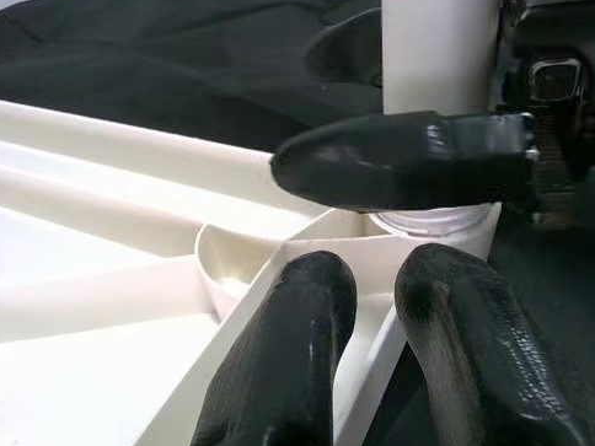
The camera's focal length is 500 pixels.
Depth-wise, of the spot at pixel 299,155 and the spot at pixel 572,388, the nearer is the spot at pixel 572,388.
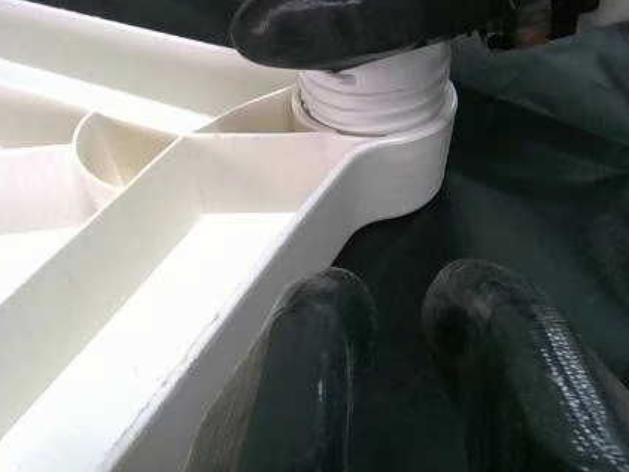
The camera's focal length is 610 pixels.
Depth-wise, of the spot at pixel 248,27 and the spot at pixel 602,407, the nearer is the spot at pixel 602,407.
